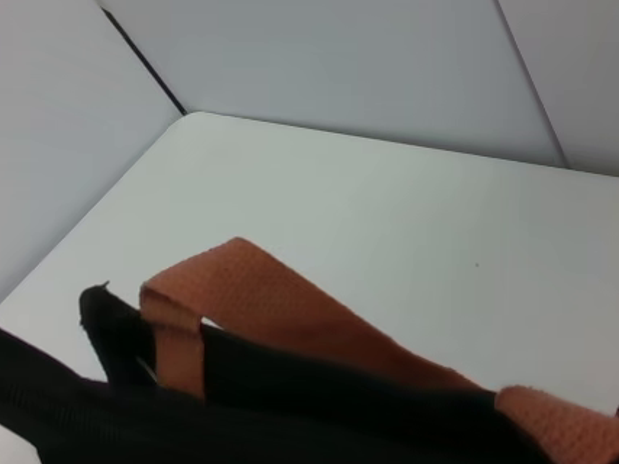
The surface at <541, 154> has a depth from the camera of 532 millimetres.
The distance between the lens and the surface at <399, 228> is 537 millimetres.
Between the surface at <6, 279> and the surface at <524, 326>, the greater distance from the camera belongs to the surface at <6, 279>.
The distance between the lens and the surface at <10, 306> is 716 millimetres.
